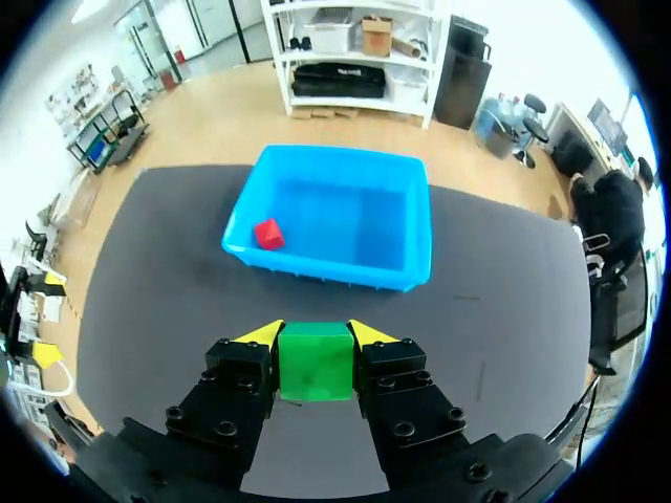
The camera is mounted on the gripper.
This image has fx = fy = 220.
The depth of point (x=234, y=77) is 2176 millimeters.
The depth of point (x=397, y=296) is 265 millimeters.
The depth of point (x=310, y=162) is 305 millimeters.
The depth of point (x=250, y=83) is 1978 millimeters.
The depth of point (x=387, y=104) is 1358 millimeters.
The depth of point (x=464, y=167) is 1235 millimeters.
